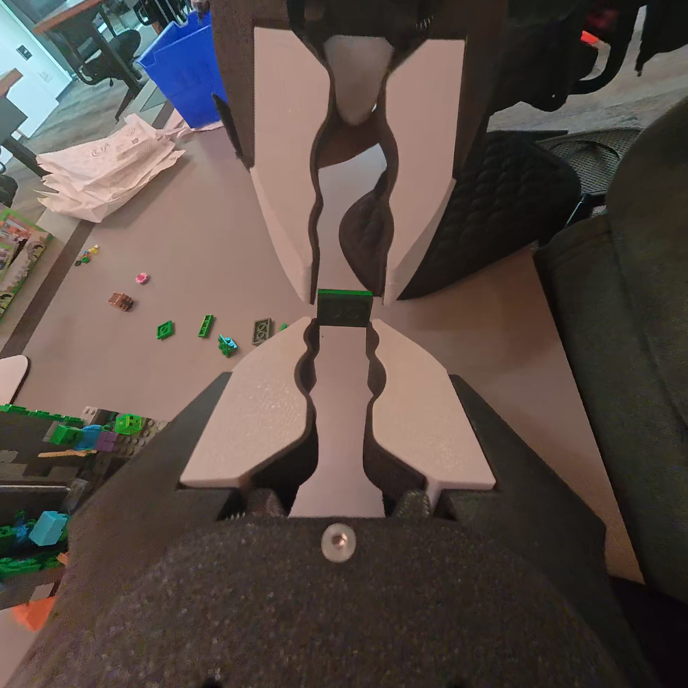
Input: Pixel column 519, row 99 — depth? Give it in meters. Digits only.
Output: 0.835
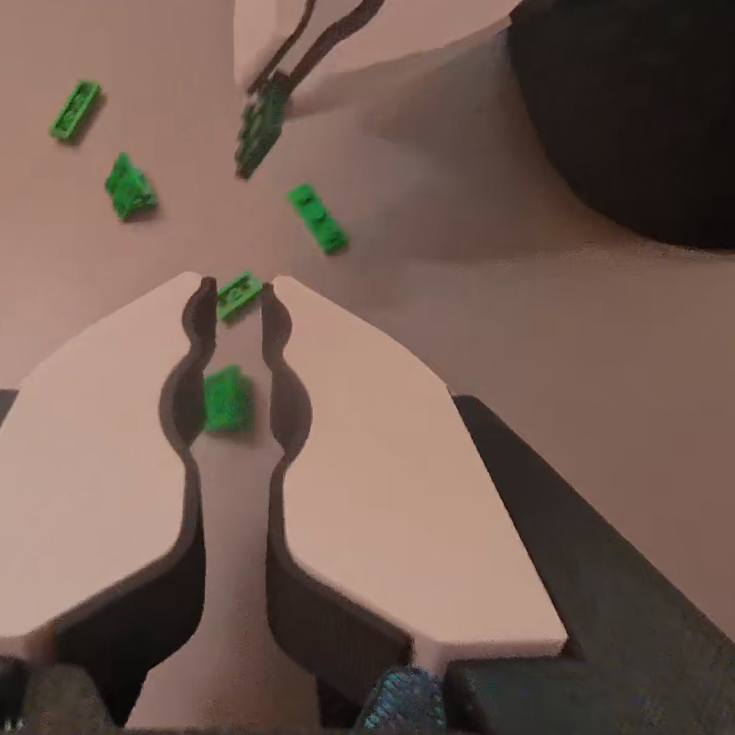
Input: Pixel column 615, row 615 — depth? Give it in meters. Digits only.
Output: 0.073
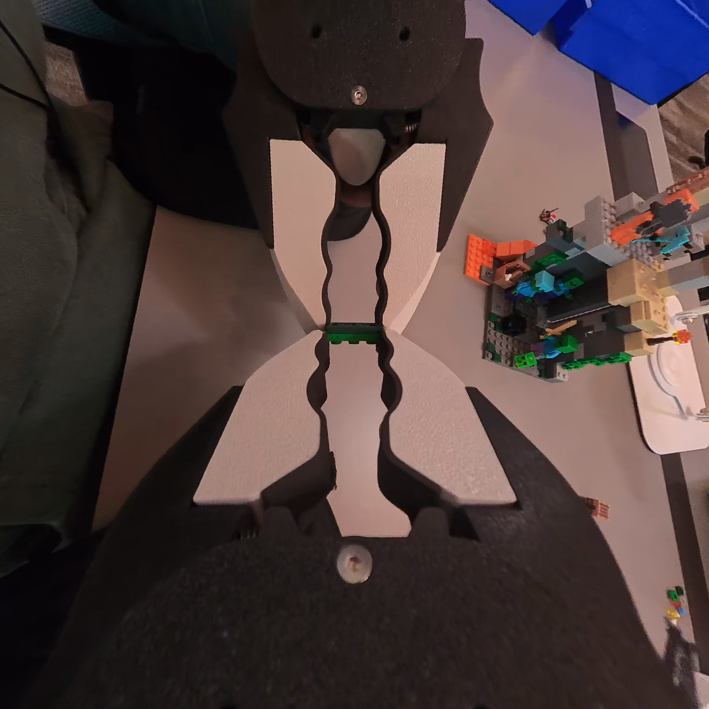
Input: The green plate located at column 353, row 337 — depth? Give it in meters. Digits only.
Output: 0.132
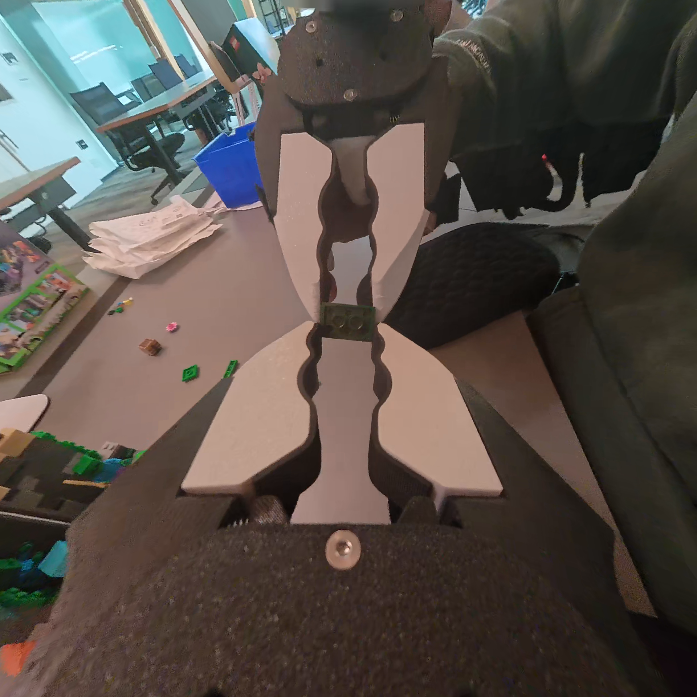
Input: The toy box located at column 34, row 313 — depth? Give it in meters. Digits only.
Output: 0.455
